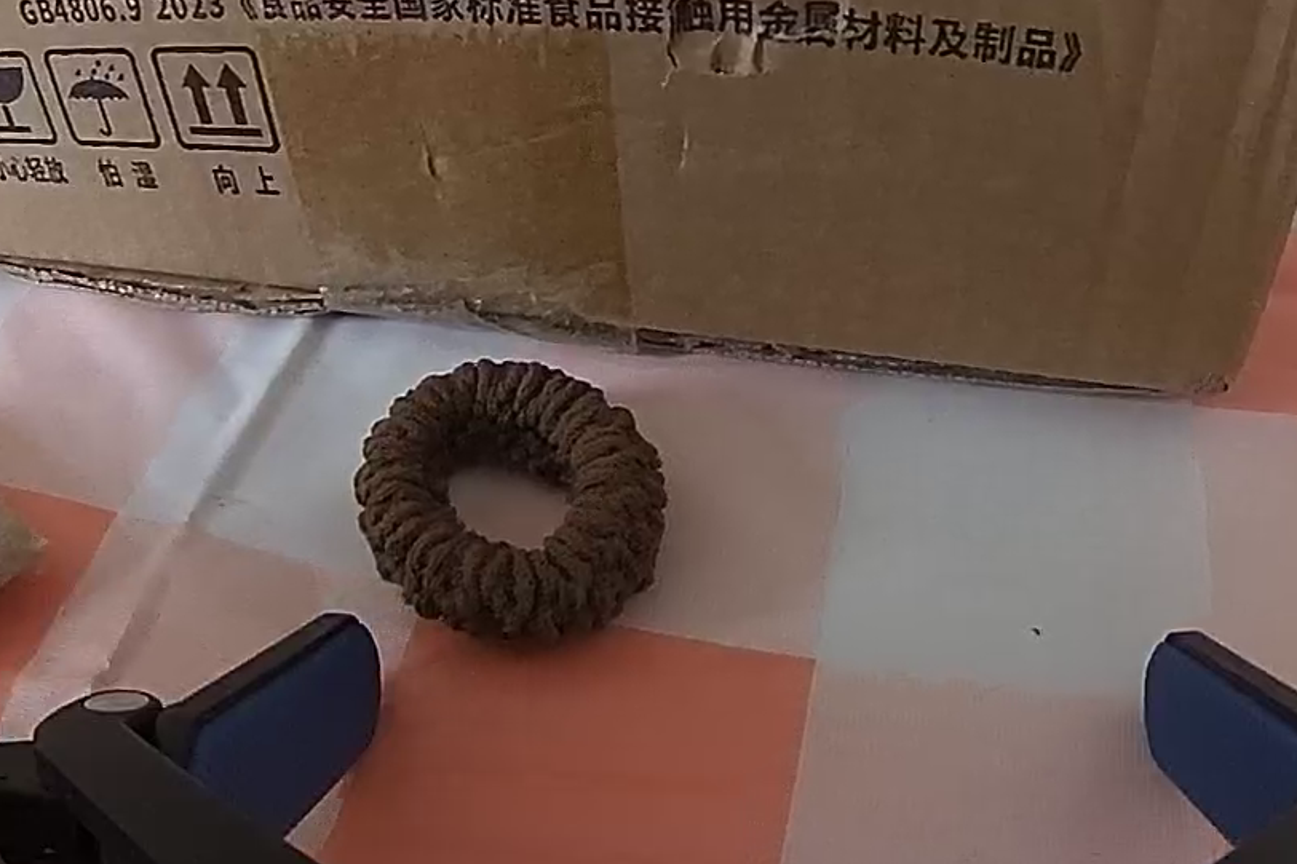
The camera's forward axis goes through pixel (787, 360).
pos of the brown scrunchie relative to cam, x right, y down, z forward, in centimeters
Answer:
(-3.7, 0.8, 17.4)
